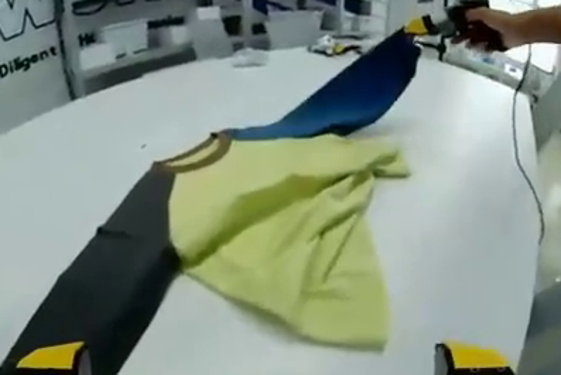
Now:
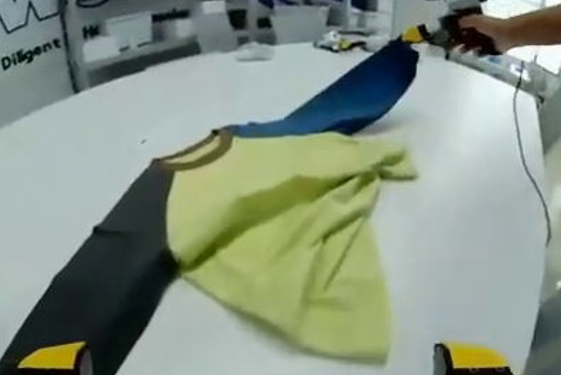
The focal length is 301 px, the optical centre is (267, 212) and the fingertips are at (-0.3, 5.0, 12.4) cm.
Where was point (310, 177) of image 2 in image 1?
[306, 176]
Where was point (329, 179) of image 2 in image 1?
[325, 177]
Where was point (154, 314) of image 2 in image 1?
[157, 311]
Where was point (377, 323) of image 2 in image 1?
[374, 313]
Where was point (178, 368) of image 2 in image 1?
[182, 360]
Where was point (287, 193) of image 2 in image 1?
[284, 191]
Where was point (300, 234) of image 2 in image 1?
[298, 230]
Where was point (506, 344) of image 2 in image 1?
[502, 340]
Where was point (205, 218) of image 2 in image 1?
[206, 217]
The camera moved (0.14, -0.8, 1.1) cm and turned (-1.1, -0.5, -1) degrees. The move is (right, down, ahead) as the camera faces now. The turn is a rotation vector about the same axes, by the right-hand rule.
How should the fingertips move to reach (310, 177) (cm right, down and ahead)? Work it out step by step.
Same point in image 1: (306, 176)
Lens distortion: small
Corrected for the turn = (306, 176) rotated by (1.1, 0.5, 1) degrees = (309, 171)
Parallax in y = 171 − 177 = -6 px, too small to triangulate
Depth ≈ 32.3 cm
Right of the camera = (x − centre x) × depth ÷ focal length = (310 − 267) × 32.3 ÷ 301 = 4.6 cm
Down from the camera = (y − centre y) × depth ÷ focal length = (177 − 212) × 32.3 ÷ 301 = -3.8 cm
Offset = (right, down, depth) − fingertips = (4.6, -3.8, 32.3) − (-0.3, 5.0, 12.4) = (4.9, -8.8, 19.9) cm
Between the fingers? no
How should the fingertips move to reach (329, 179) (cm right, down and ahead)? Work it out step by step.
Same point in image 1: (325, 177)
Lens distortion: small
Corrected for the turn = (325, 177) rotated by (1.1, 0.5, 1) degrees = (329, 172)
Parallax in y = 172 − 179 = -7 px, too small to triangulate
Depth ≈ 33.0 cm
Right of the camera ≈ 7.0 cm
Down from the camera ≈ -3.8 cm
Offset = (right, down, depth) − fingertips = (7.0, -3.8, 33.0) − (-0.3, 5.0, 12.4) = (7.3, -8.8, 20.6) cm
Between the fingers? no
